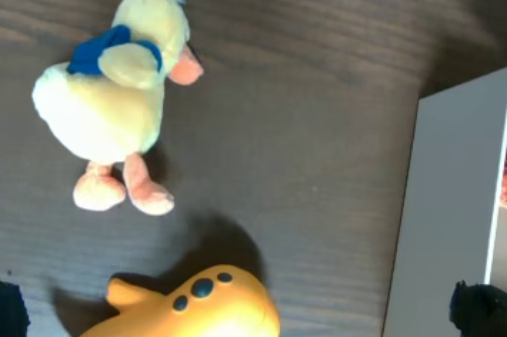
### Would moving right or moving left take the gripper away from the plush duck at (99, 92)?
Right

### Which vertical direction in the image is the plush duck from the yellow toy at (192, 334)? Answer up or down.
Up

### Moving the plush duck horizontally to reach the yellow toy: right or left?
Right

### Would the fingertips stop short of being level with the plush duck if the gripper moved 10 cm the way it points? Return a boolean.
True

